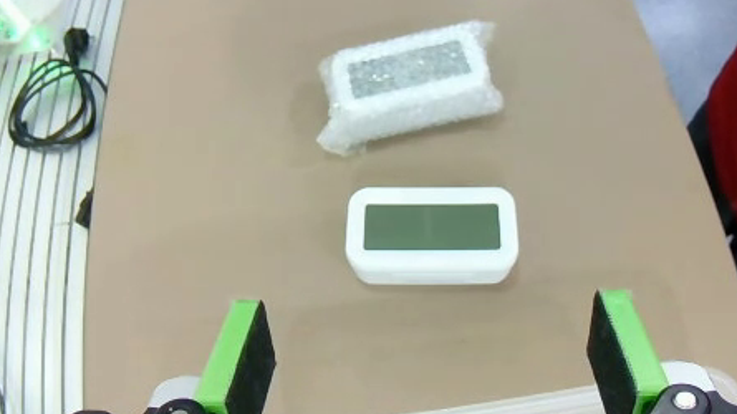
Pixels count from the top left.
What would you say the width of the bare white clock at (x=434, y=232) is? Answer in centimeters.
About 7.8 cm across.

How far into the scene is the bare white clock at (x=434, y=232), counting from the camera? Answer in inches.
18.6 in from the camera.

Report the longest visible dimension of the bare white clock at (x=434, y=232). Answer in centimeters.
Maybe 13.5 cm.

